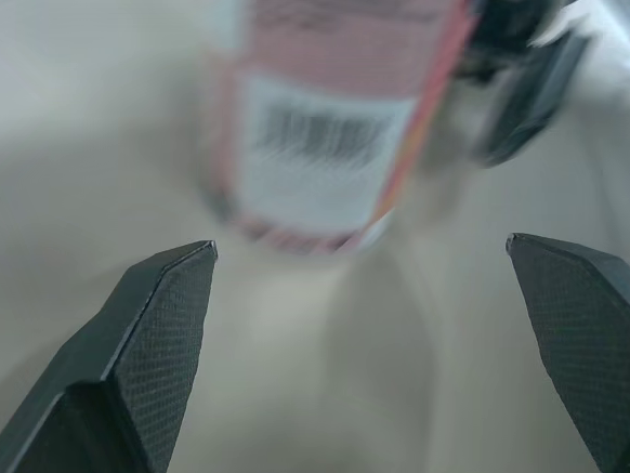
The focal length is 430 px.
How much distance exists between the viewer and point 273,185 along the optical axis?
99mm

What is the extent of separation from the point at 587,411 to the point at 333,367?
5.5 centimetres

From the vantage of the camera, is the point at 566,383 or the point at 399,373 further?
the point at 399,373

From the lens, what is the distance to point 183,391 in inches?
3.11

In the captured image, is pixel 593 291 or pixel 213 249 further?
pixel 213 249

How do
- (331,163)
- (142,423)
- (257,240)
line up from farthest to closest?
1. (257,240)
2. (331,163)
3. (142,423)

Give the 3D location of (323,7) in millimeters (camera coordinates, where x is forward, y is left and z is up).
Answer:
(70, -1, 38)

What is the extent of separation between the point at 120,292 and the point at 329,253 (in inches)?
2.47

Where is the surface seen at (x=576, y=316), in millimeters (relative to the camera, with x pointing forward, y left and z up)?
(73, -46, -14)

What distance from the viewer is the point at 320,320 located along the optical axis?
0.375 ft

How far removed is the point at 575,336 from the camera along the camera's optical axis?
7.4cm

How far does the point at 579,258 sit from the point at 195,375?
7.5 centimetres

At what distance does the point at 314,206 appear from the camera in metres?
0.10

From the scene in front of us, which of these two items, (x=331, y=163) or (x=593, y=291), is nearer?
(x=593, y=291)

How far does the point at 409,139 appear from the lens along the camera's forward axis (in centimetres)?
9.5

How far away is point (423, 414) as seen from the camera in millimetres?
103

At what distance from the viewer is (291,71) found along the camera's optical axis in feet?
0.26

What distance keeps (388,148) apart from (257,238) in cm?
4.5

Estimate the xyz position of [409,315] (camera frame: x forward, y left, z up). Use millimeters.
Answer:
(120, -27, -22)

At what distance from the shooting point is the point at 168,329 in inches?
2.84

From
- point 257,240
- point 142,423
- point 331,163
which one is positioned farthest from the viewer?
point 257,240

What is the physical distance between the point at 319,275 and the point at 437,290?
36mm
